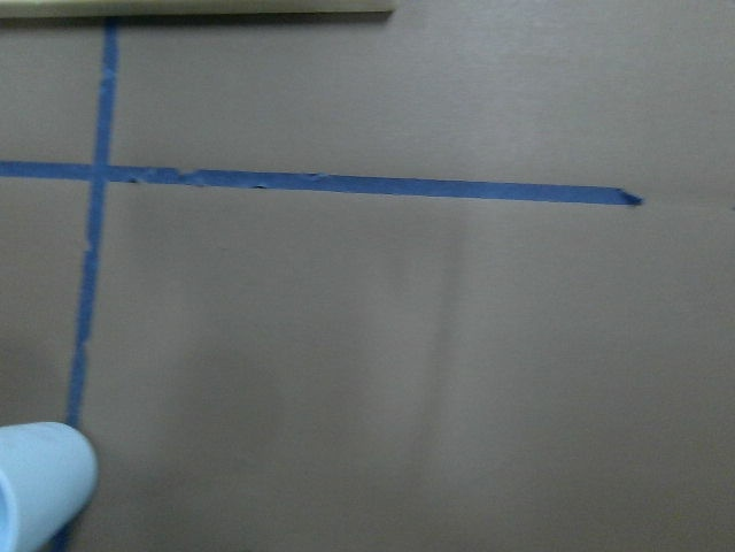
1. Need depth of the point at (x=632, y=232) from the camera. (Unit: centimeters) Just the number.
31.0
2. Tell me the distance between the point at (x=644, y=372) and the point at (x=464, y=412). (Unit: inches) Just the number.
4.2
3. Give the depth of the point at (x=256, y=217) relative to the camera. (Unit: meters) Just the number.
0.318
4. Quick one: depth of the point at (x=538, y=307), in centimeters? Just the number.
30.9
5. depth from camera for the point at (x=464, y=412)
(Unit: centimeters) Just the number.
30.8
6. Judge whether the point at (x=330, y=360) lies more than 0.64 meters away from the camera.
nope
